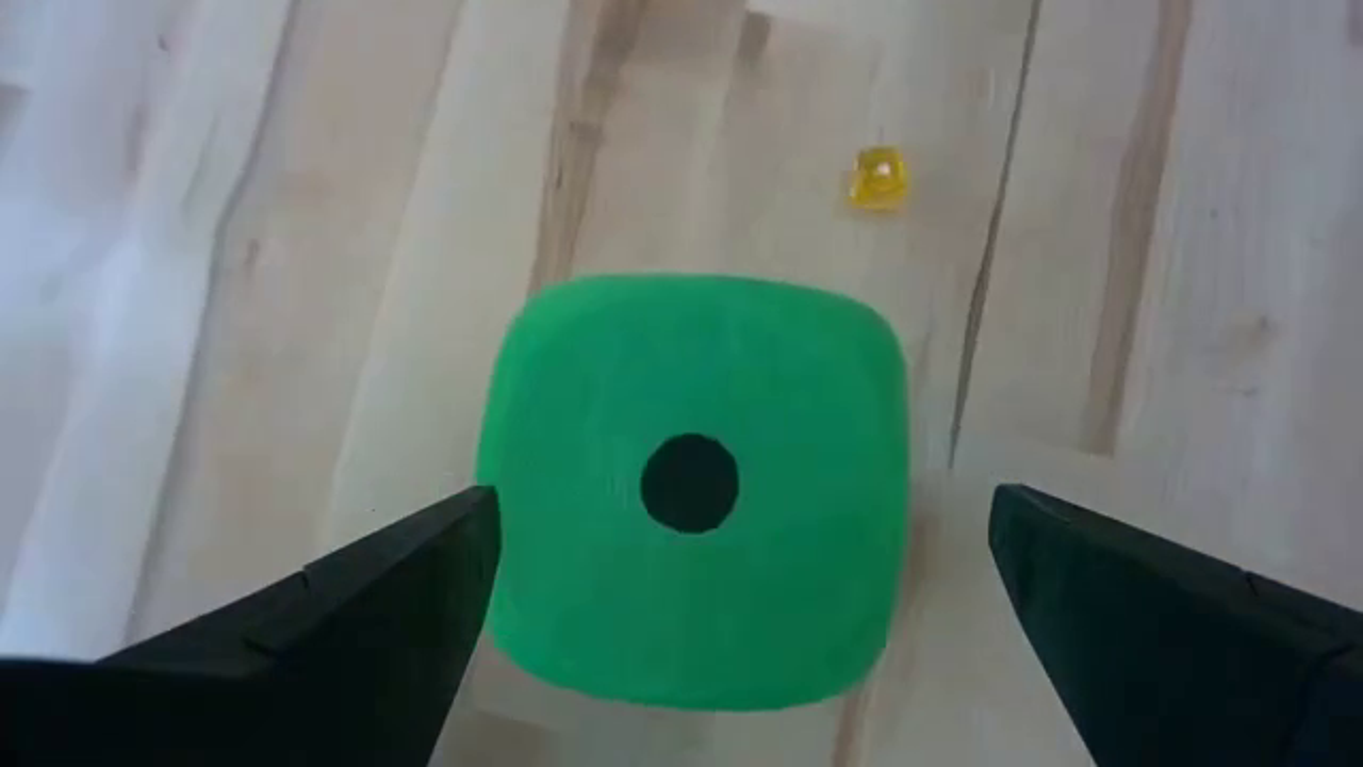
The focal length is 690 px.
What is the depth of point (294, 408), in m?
0.206
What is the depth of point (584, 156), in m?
0.210
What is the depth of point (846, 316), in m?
0.125
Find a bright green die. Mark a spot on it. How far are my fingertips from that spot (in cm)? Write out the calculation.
Where the fingertips would meet: pixel (751, 509), depth ≈ 11.0 cm
Bright green die: pixel (693, 450), depth ≈ 12.1 cm
Forward = object depth − fingertip depth = 12.1 − 11.0 = 1.1 cm
Right of the fingertips ≈ -0.9 cm
Down from the fingertips ≈ -0.8 cm
Distance = √(forward² + right² + down²) = √(1.1² + (-0.9)² + (-0.8)²) = 1.6 cm
